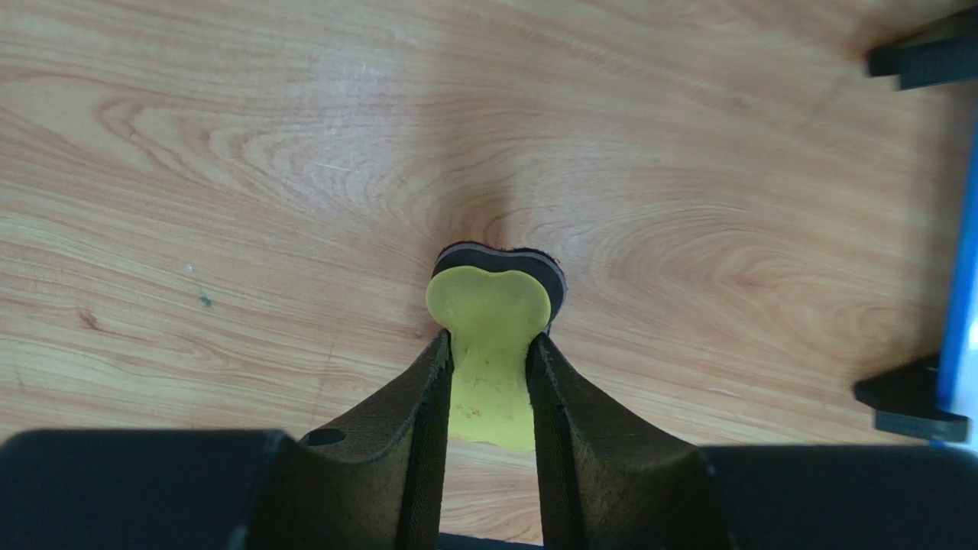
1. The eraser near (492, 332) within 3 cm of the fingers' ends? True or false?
true
